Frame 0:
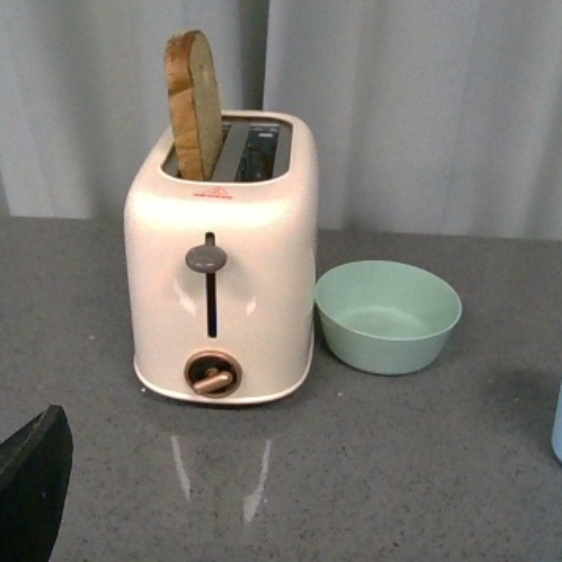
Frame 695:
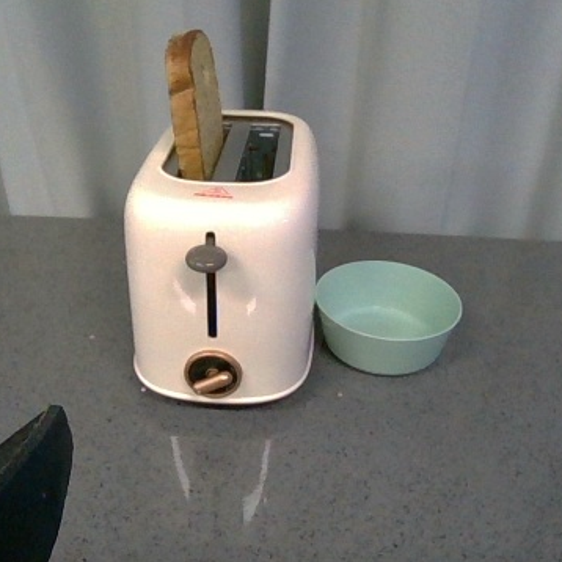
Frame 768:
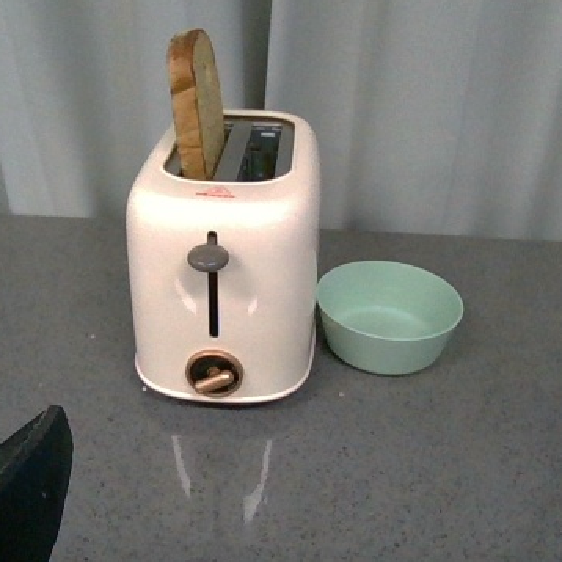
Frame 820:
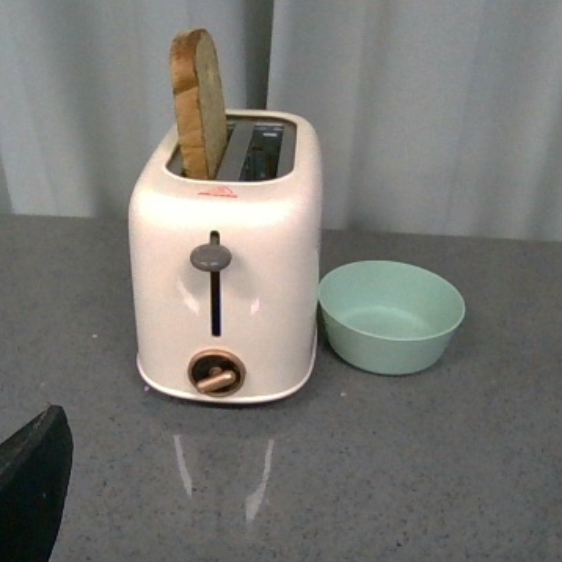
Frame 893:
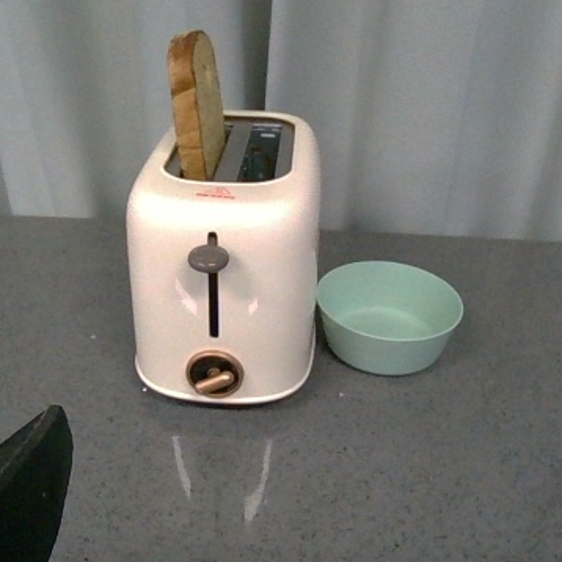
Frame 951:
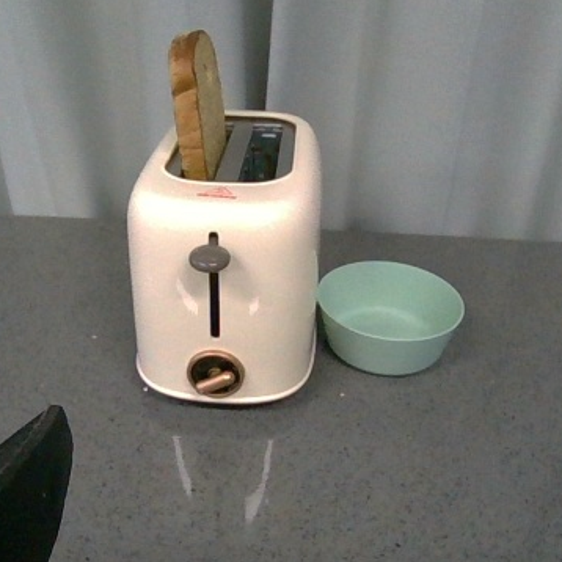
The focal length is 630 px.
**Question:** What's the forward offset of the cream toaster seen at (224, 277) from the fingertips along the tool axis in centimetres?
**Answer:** Around 26.5 centimeters to go.

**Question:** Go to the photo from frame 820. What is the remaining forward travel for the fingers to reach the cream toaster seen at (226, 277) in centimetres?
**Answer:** About 26.6 centimeters, forward only.

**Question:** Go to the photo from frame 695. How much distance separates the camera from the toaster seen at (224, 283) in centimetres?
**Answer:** Looks like 38.9 centimeters.

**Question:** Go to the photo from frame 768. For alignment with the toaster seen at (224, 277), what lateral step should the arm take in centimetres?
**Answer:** Should be 3.0 centimeters to the left.

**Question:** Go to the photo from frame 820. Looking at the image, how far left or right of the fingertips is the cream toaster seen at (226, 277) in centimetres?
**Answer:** Just about 2.8 centimeters to the left.

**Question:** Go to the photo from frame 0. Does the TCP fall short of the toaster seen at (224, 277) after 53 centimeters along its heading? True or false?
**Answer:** false

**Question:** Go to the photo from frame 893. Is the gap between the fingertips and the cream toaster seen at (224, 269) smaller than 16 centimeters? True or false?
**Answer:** false

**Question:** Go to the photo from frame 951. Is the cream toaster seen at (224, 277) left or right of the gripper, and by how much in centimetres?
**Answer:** 3.0 centimeters to the left to line up with the cream toaster seen at (224, 277).

